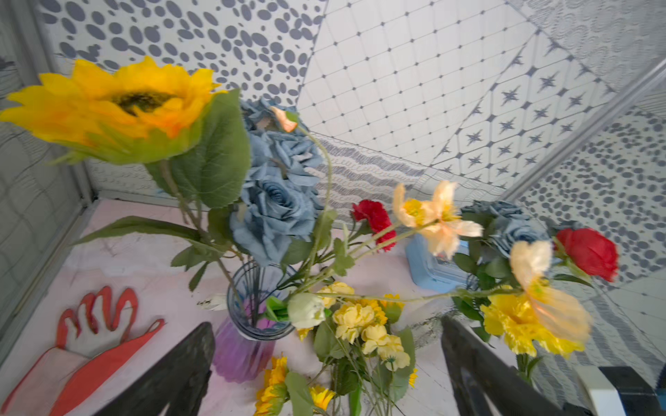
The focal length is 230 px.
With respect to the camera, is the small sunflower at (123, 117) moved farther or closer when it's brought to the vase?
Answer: Farther.
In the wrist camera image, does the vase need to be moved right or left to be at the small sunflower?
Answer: Left.
